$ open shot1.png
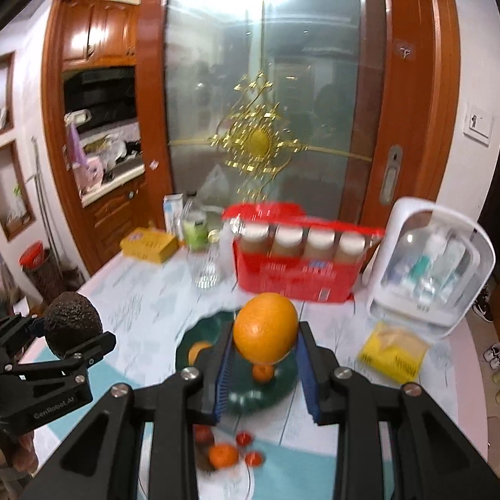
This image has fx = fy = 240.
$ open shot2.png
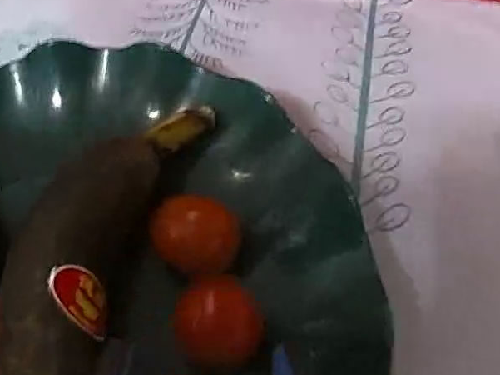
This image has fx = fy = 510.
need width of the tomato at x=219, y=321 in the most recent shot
2.5 centimeters

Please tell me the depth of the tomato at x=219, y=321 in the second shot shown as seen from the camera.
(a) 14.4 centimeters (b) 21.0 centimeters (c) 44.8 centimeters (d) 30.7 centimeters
a

